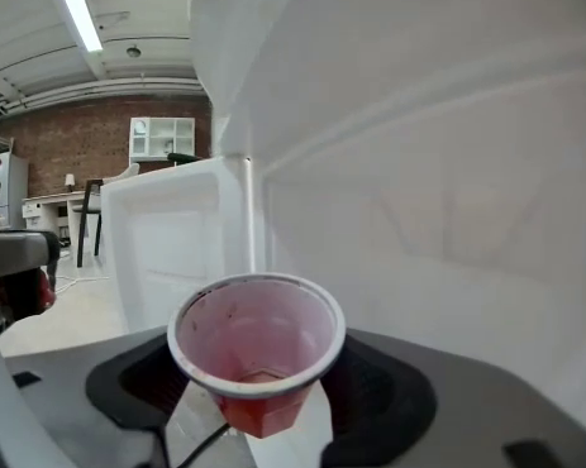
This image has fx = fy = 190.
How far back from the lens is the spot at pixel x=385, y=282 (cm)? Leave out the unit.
23.9

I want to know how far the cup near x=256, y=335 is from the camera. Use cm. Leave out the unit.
10.3

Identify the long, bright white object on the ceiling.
It is a ceiling light.

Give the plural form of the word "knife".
The plural of "knife" is "knives".

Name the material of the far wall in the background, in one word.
Brick

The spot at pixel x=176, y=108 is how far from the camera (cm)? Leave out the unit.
248.0

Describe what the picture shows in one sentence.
A gripper holds a red cup with a white interior beside a glossy white surface, with a room with a brick wall, a desk and a chair in the background.

